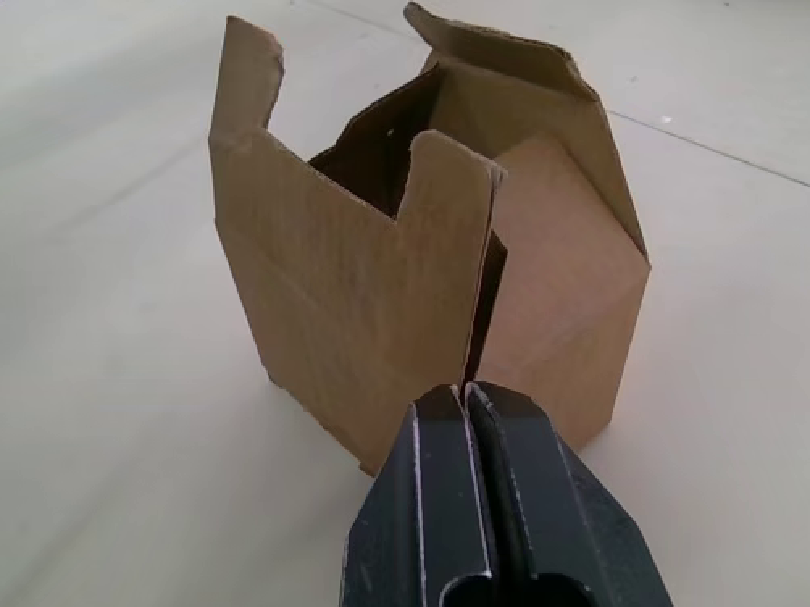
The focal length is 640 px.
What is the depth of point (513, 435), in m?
0.075
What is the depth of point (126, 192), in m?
0.319
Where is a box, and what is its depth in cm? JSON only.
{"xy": [459, 244], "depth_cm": 10.1}
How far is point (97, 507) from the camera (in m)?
0.200
